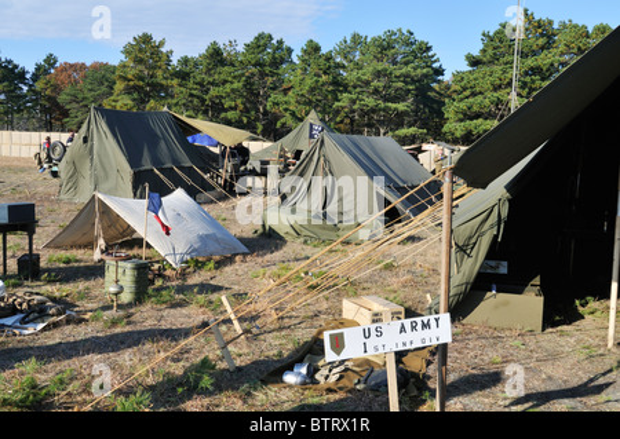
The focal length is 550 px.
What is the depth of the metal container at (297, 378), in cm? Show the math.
Endpoints: (281, 377), (309, 380)
Physical span ≈ 27.2 cm
Apparent span = √((309 − 281)² + (380 − 377)²) = 28 px
Distance from the camera = focal length × physical span / apparent span = 550 × 27.2 / 28 = 534.3 cm
